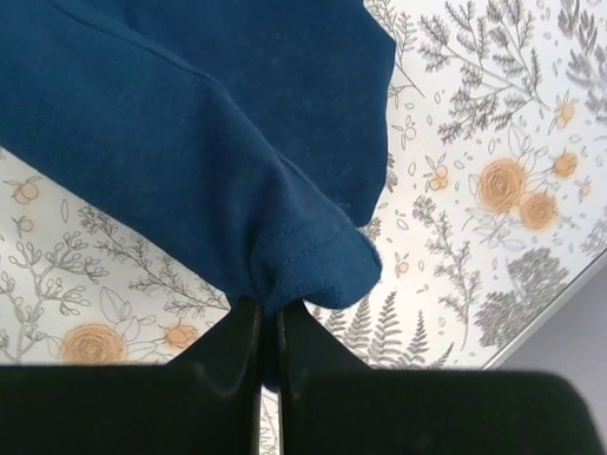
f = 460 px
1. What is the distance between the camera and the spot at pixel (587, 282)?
The spot at pixel (587, 282) sits about 0.391 m away.
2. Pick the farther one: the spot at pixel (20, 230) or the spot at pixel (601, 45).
the spot at pixel (601, 45)
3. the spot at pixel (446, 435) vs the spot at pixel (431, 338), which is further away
Farther: the spot at pixel (431, 338)
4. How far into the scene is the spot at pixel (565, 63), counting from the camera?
Around 0.334 m.
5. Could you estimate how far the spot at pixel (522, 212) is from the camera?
Somewhere near 0.355 m.
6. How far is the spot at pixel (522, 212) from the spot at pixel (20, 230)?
~0.342 m
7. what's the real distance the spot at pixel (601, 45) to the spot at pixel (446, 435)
My estimate is 0.395 m.
